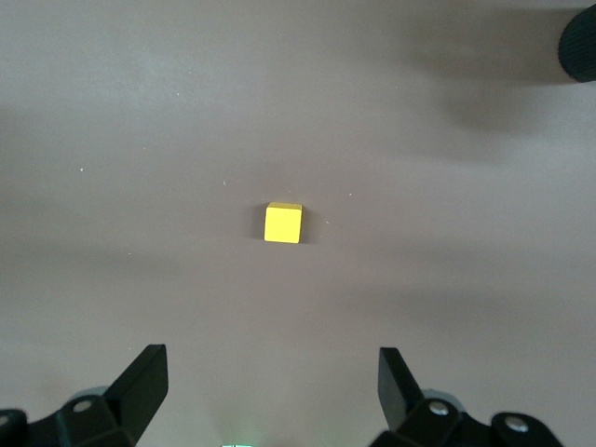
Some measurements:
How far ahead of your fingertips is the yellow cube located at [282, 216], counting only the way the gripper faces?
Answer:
Approximately 352 mm
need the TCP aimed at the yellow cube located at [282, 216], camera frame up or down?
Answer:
Up
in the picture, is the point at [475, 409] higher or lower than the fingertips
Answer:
Lower
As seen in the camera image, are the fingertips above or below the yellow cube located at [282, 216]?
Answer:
Below
